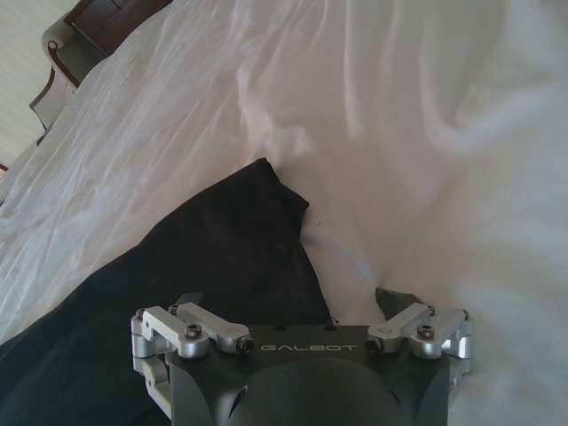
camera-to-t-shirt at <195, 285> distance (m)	0.275
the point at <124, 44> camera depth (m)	1.352
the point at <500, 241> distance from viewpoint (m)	0.176
